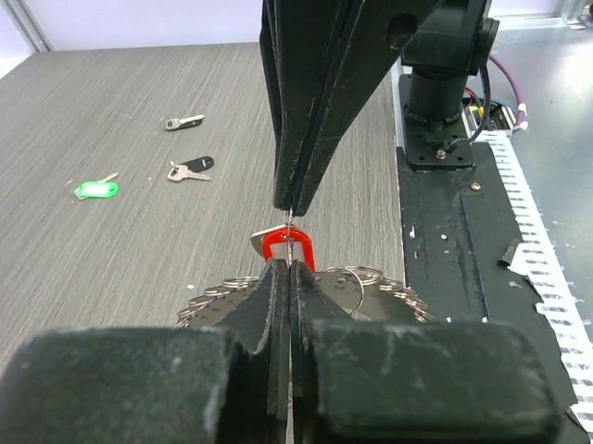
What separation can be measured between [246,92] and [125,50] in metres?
0.326

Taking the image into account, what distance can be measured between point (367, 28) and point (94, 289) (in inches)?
13.16

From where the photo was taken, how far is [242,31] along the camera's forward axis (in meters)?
0.678

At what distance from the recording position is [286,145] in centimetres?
12.7

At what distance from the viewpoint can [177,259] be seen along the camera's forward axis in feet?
1.145

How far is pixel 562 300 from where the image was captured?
0.283 m

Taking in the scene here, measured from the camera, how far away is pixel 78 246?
372mm

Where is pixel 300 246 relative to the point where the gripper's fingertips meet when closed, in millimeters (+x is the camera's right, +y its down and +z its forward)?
(5, -8, 14)

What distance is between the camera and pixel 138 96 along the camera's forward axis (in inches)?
22.29

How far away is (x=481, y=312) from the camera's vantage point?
0.934 ft

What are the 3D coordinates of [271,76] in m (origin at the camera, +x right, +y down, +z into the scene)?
(-0.011, -0.060, 0.148)

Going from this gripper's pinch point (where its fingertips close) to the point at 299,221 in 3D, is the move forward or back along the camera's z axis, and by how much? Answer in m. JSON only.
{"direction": "forward", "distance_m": 0.216}

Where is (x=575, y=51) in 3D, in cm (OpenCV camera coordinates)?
(40.4, -25.1, 52.3)

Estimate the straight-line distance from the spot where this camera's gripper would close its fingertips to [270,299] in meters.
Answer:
0.050

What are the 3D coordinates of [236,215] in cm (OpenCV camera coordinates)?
(-6.3, -0.9, 38.0)

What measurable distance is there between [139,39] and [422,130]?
1.984 ft

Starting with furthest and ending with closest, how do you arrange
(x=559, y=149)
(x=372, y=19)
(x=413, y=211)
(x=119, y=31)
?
1. (x=119, y=31)
2. (x=559, y=149)
3. (x=413, y=211)
4. (x=372, y=19)

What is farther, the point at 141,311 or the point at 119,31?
the point at 119,31

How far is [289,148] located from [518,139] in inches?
15.41

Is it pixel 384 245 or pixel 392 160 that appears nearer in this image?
pixel 384 245

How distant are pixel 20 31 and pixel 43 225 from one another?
1.904 ft

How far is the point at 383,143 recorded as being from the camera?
1.422 feet

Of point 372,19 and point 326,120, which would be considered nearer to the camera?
point 372,19

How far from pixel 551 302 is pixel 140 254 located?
364 millimetres

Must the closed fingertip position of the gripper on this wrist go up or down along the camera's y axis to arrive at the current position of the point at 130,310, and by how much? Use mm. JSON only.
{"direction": "down", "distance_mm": 57}

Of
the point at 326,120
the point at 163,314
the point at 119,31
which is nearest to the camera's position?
the point at 326,120

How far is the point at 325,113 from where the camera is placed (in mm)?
117
